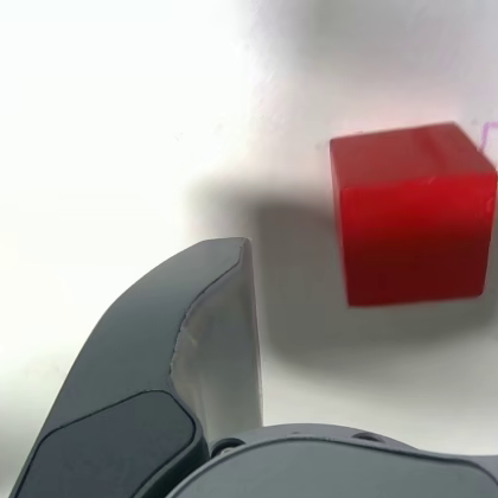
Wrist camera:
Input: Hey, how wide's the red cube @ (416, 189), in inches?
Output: 1.6 inches
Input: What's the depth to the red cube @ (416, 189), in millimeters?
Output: 120 millimeters
